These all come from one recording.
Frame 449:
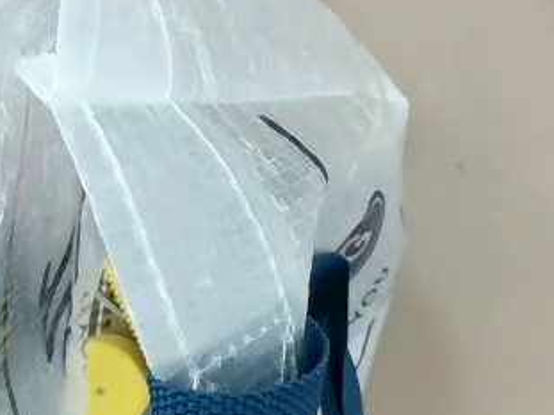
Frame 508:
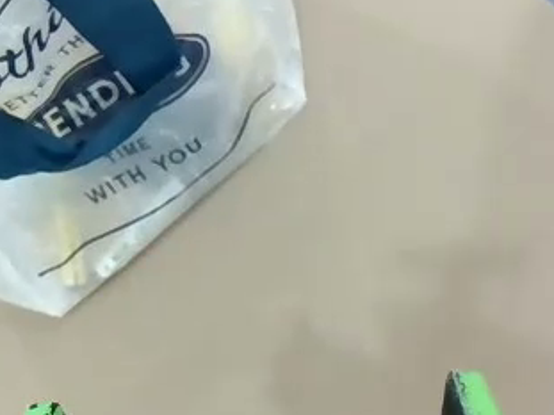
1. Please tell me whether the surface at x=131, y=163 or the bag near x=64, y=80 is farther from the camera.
The surface at x=131, y=163.
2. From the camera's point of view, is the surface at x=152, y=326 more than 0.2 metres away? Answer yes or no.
Yes.
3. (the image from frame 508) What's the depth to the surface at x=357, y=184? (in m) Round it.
About 0.44 metres.
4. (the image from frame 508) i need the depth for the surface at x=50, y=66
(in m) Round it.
About 0.28 metres.
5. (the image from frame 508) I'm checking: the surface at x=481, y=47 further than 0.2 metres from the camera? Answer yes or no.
Yes.
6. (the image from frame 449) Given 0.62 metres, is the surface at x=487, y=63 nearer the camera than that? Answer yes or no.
Yes.
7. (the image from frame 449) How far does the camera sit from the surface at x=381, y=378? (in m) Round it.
About 0.37 metres.
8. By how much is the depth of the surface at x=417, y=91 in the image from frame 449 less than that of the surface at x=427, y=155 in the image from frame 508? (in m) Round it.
0.09 metres.
